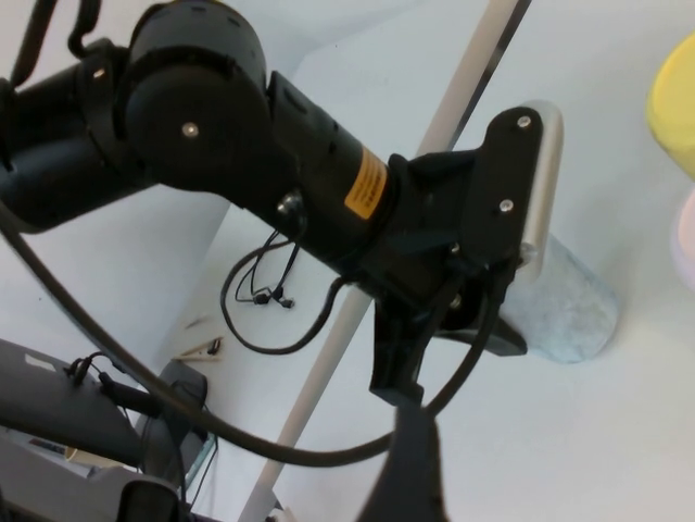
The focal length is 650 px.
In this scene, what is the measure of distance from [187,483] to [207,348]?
16.0 centimetres

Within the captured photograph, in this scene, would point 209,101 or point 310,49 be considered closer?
point 209,101

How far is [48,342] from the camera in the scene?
94.8cm

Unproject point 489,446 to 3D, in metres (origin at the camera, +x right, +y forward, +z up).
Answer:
(0.087, 0.377, -0.102)

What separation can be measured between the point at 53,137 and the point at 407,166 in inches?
6.09

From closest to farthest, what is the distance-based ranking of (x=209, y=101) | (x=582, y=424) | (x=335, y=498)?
(x=209, y=101)
(x=582, y=424)
(x=335, y=498)

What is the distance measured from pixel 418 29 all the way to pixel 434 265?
43.7 centimetres

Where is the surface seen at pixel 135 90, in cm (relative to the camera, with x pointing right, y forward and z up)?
(-7.1, 23.0, 6.2)

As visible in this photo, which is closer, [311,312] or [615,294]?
[615,294]

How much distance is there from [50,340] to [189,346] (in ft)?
0.90

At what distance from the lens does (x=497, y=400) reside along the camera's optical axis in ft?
1.27

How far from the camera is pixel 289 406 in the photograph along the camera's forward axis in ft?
1.83

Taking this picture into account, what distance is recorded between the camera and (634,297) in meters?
0.34

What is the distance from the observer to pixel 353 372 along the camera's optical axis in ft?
1.67

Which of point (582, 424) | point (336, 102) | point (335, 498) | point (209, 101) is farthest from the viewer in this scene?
point (336, 102)

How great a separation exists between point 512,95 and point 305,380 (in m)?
0.28

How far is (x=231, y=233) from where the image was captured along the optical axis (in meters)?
0.84

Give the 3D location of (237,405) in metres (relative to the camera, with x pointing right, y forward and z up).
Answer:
(-0.098, 0.634, -0.132)

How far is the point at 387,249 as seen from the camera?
281mm

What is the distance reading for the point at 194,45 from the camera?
0.24m

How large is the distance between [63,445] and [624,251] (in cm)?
42.4

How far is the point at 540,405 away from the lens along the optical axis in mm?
362
